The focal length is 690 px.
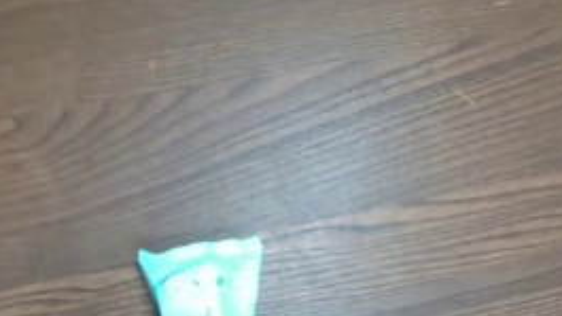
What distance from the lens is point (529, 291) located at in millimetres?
524

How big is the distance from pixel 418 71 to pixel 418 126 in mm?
47

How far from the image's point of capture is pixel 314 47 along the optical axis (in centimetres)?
55.3

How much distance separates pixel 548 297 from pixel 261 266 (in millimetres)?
216

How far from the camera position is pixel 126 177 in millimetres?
514

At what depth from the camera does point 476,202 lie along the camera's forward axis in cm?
53.6

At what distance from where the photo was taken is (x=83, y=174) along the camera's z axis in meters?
0.510

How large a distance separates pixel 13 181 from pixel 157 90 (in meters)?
0.124

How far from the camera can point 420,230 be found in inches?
20.74

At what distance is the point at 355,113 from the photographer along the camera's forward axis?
543mm

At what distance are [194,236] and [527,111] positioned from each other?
0.285 metres

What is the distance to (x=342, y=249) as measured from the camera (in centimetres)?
51.7

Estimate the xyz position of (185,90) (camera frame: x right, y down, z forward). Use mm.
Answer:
(-74, -54, 534)

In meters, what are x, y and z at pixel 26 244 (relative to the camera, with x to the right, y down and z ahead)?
(-0.179, 0.060, 0.495)

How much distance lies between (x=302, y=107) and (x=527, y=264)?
0.683ft

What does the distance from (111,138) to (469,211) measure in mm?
278

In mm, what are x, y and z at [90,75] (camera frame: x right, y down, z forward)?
(-147, -65, 529)

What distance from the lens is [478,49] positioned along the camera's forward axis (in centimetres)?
56.8
